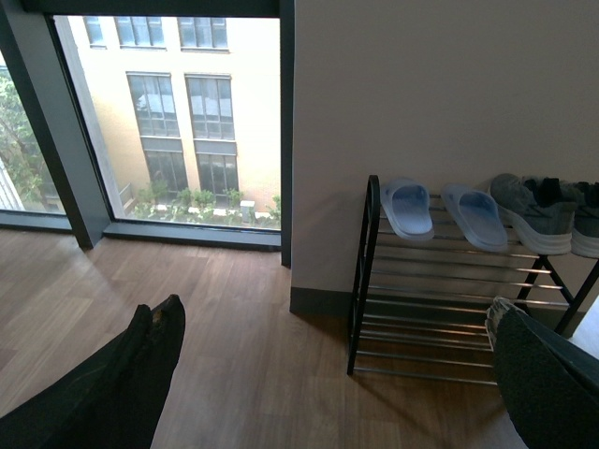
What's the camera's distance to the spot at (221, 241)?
Roughly 58.4 in.
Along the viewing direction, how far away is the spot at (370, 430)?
Around 33.2 in.
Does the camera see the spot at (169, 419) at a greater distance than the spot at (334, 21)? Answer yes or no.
yes
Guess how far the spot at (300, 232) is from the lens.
Somewhere near 38.5 in.
